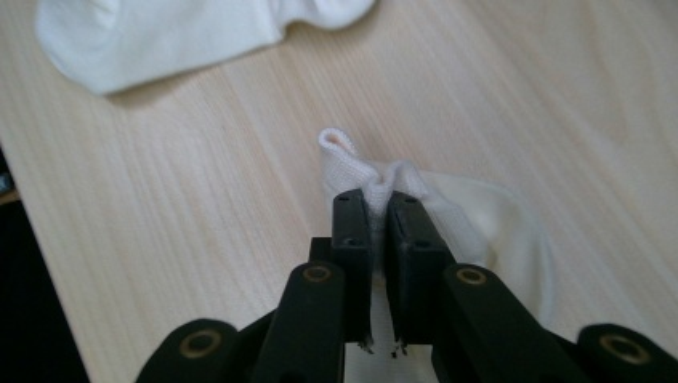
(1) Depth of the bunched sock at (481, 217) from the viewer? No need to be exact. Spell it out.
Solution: Thirteen centimetres.
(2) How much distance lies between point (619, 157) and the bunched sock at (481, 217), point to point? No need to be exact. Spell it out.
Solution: Six centimetres.
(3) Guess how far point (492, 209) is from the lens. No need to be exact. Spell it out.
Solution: Thirteen centimetres.
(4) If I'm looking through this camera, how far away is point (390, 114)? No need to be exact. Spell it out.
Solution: Fifteen centimetres.
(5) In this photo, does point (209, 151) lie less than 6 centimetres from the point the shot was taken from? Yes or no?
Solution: No.
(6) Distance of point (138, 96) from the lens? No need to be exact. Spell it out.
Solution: Sixteen centimetres.
